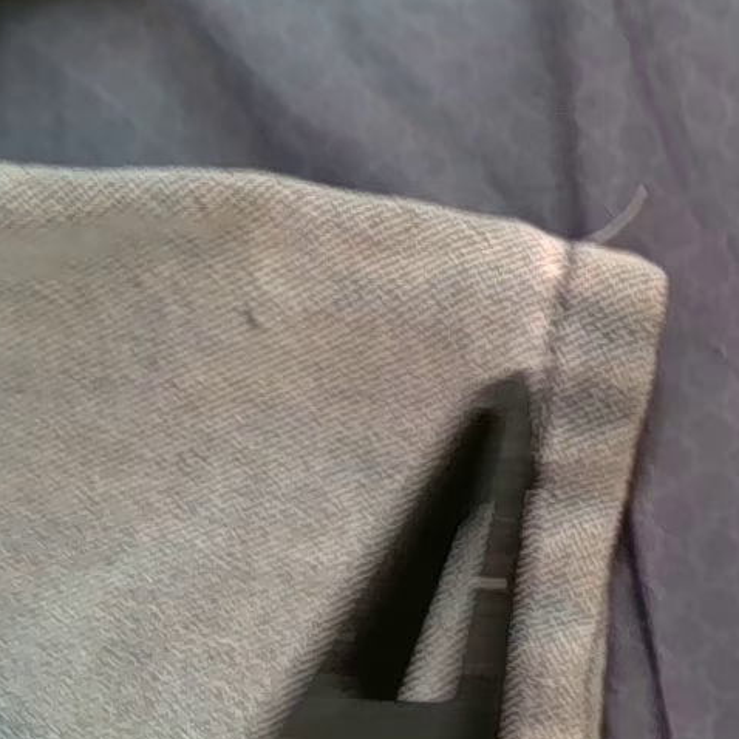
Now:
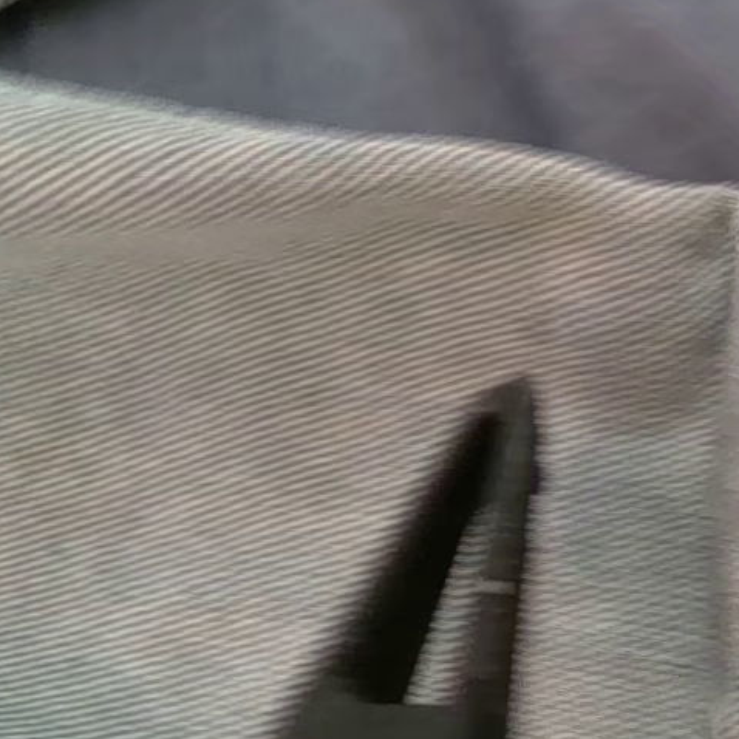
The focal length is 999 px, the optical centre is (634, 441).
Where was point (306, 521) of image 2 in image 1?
[86, 488]
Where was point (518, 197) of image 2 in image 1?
[239, 219]
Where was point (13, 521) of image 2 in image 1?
out of view
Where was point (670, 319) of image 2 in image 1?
[361, 310]
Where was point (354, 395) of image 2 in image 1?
[121, 383]
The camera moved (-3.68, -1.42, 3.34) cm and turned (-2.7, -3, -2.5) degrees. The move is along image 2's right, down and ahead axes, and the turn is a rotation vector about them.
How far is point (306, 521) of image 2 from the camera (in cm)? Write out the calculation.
Match in image 1: (86, 488)
Lens distortion: small
Corrected for the turn = (86, 488) rotated by (2.7, 3, 2.5) degrees = (152, 418)
Disparity in x = 152 − 306 = -154 px
Pixels from centre = 152 − 634 = -482 px
Depth = (focal length × move right − pixels from centre × move ahead) / disparity = (999 × (-3.68) − (-482) × 3.34) / (-154) = (-3676.32 − (-1609.88)) / (-154) = -2066.44 / (-154) = 13.4 cm
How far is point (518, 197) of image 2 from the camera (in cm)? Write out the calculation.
Match in image 1: (239, 219)
Lens distortion: small
Corrected for the turn = (239, 219) rotated by (2.7, 3, 2.5) degrees = (305, 158)
Disparity in x = 305 − 518 = -213 px
Pixels from centre = 305 − 634 = -329 px
Depth = (focal length × move right − pixels from centre × move ahead) / disparity = (999 × (-3.68) − (-329) × 3.34) / (-213) = (-3676.32 − (-1098.86)) / (-213) = -2577.46 / (-213) = 12.1 cm
